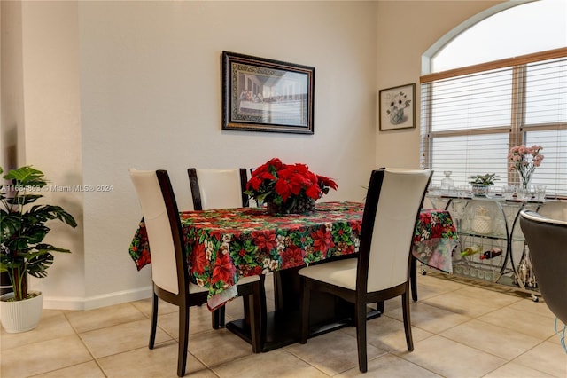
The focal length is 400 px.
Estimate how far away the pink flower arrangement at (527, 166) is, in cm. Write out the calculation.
Opposite edges: (525, 145), (525, 188)
Actual size ≈ 35.6 cm
Size in the image = 188 - 145 = 43 px
Distance = focal length * actual size / size in the image = 400 * 35.6 / 43 = 331.2 cm
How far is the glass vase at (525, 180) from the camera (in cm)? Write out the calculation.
Opposite edges: (517, 171), (530, 190)
Actual size ≈ 18.8 cm
Size in the image = sqrt((530 - 517)^2 + (190 - 171)^2) = 23 px
Distance = focal length * actual size / size in the image = 400 * 18.8 / 23 = 327.0 cm
